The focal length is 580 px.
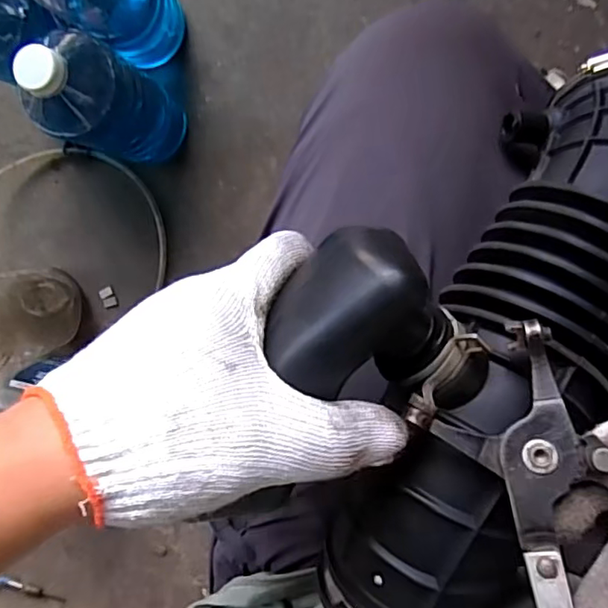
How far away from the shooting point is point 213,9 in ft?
2.267

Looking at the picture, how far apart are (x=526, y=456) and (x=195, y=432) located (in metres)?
0.129

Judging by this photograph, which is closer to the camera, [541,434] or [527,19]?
[541,434]

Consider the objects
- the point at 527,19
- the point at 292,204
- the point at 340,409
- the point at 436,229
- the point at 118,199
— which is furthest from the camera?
the point at 118,199

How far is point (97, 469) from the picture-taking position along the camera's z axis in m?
0.193

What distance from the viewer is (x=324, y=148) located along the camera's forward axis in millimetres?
367

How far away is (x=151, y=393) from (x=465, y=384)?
0.135 metres

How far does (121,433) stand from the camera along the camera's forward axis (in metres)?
0.198

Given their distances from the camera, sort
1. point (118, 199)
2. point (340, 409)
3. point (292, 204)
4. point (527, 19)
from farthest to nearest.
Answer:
point (118, 199)
point (527, 19)
point (292, 204)
point (340, 409)

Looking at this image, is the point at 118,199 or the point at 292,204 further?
the point at 118,199

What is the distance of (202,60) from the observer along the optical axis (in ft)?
2.300

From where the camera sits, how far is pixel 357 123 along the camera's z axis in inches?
13.89

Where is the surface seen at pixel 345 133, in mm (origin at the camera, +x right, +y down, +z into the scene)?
(25, -106, 358)

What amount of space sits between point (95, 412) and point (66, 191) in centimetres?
61.8

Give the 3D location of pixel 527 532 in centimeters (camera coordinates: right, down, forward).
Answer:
(8.3, 8.5, 23.0)

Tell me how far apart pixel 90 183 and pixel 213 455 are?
622 millimetres

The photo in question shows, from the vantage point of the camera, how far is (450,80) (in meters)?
0.353

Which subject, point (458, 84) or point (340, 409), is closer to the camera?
point (340, 409)

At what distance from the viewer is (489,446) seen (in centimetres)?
24.2

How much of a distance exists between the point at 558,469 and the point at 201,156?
23.16 inches

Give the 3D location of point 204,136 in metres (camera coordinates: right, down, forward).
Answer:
(-0.125, -0.210, 0.711)

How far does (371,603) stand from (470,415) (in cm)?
10.1

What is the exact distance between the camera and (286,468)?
0.211 m
